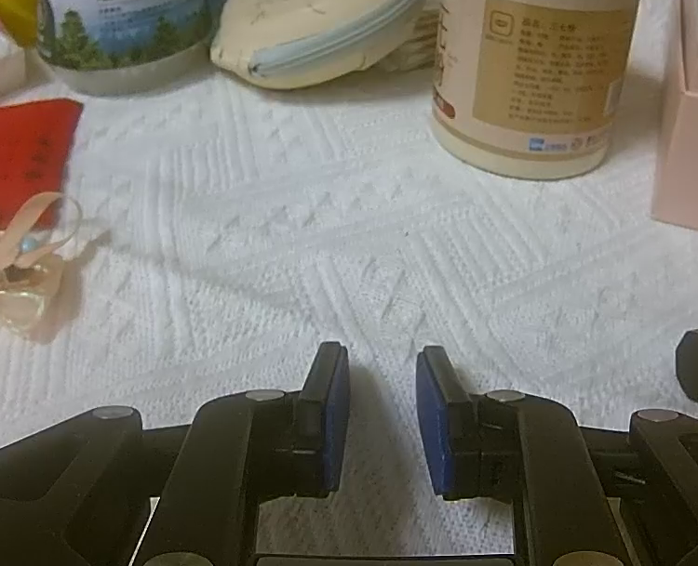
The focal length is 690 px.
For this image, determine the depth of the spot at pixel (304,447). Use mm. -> 102 mm
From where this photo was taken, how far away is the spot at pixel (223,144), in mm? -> 263 mm
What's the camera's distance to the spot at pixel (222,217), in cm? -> 22.8 cm
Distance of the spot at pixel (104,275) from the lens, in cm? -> 20.4 cm
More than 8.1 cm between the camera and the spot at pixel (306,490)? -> Yes
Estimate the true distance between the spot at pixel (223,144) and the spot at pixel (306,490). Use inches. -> 7.3 in
